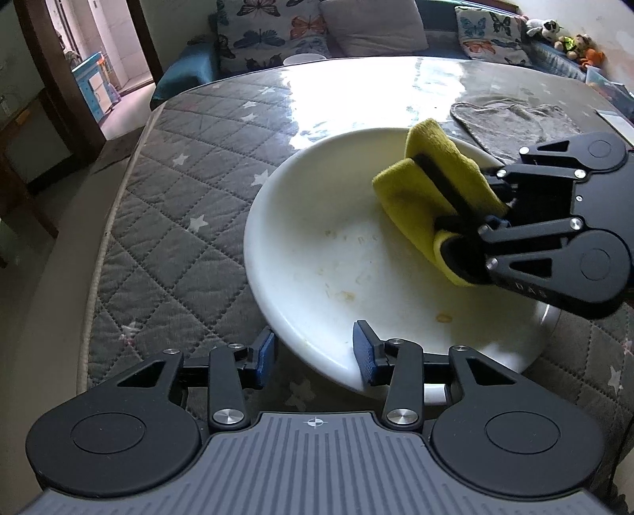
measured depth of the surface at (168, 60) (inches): 52.2
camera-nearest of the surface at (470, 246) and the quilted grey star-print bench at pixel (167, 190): surface at (470, 246)
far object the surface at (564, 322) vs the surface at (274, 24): surface at (274, 24)
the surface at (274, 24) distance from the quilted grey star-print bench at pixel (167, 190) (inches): 55.8
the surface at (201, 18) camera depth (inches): 45.3
